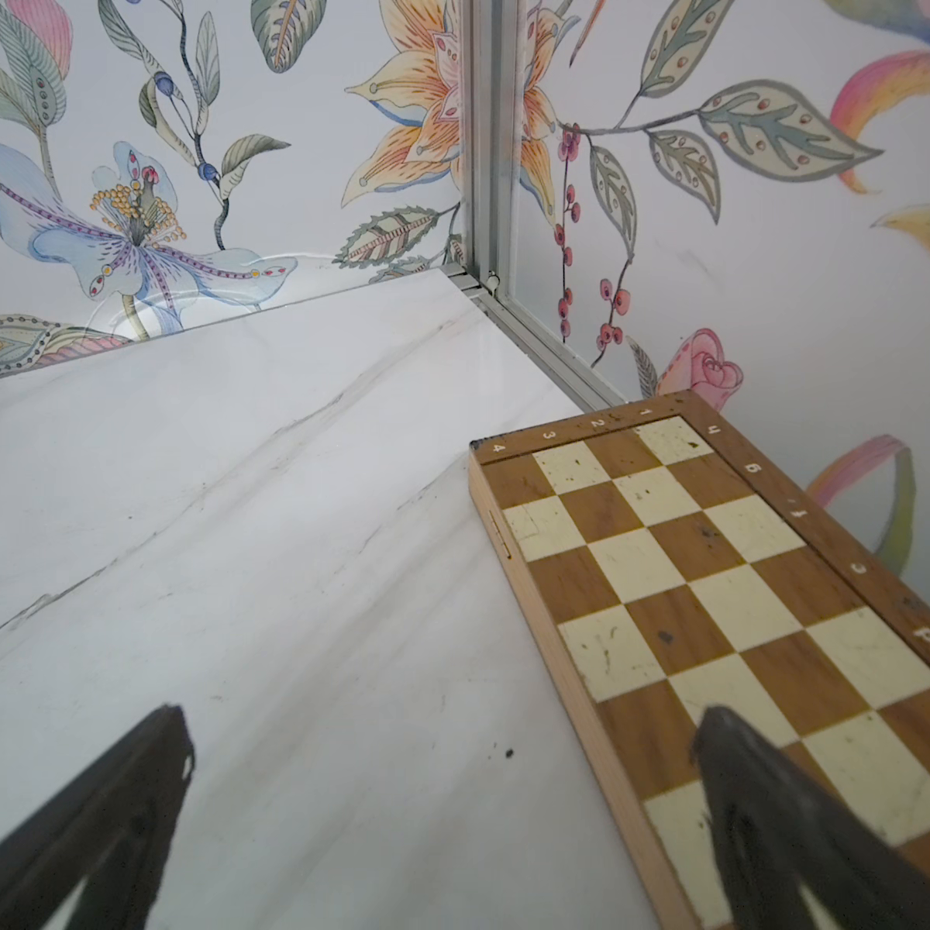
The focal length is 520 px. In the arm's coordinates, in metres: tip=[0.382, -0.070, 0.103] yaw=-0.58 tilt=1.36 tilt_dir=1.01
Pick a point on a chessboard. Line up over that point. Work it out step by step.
Chessboard: at (694, 586)
Spot straight below the gripper: (457, 891)
Offset right in the picture: about 0.087 m
Offset up in the picture: about 0.075 m
Picture right, in the arm's axes = (cos(yaw), sin(yaw)) = (cos(-0.58), sin(-0.58)) = (0.836, -0.548)
Picture up, in the arm's axes = (-sin(yaw), cos(yaw)) = (0.548, 0.836)
Move = offset right * picture right + offset up * picture up = 0.087 * (0.836, -0.548) + 0.075 * (0.548, 0.836) = (0.114, 0.015) m
New position = tip + move = (0.382, -0.070) + (0.114, 0.015) = (0.496, -0.055) m
Length of the move = sqrt(0.114^2 + 0.015^2) = 0.115 m
Lined up already (within 0.02 m)? 0.115 >= 0.02, so no
